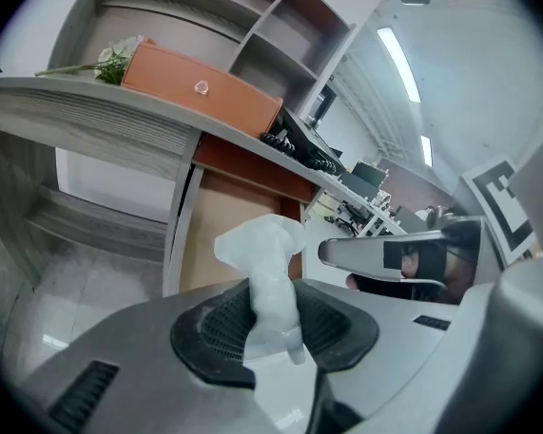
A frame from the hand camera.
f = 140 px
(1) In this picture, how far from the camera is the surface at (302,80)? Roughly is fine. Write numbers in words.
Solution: Three hundred sixty-nine millimetres.
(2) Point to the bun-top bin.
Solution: No bun-top bin in view.
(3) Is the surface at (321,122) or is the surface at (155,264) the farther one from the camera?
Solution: The surface at (321,122).
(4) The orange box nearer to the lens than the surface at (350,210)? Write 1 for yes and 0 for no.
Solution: 1
